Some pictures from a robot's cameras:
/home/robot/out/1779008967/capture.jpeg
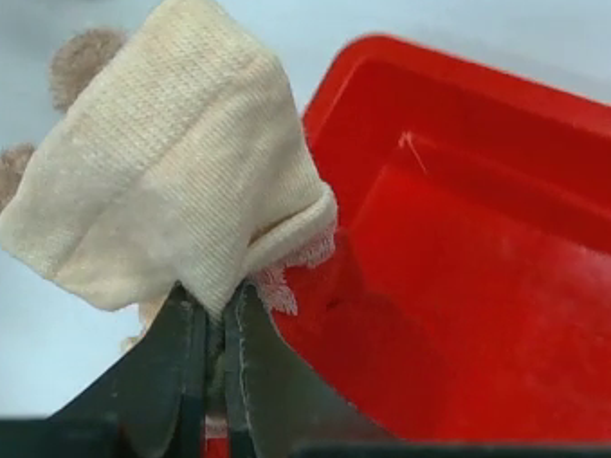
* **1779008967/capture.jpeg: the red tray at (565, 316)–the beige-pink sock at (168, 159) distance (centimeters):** 27.5
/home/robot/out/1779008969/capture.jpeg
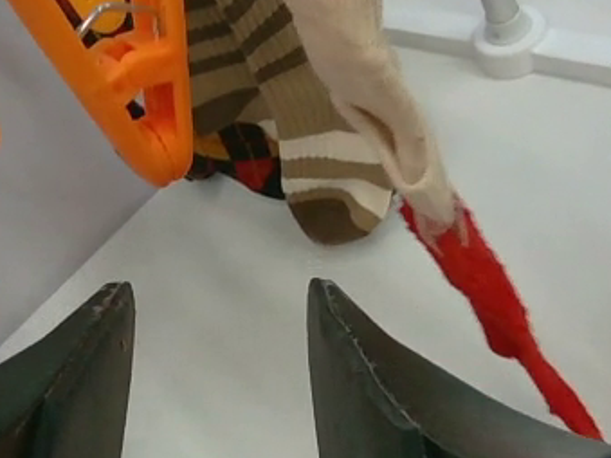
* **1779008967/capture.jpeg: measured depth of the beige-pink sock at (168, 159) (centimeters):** 11.1
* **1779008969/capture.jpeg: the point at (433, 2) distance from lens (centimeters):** 67.6
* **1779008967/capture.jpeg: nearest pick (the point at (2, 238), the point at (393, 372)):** point at (2, 238)
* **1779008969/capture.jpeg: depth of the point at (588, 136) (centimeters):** 52.5
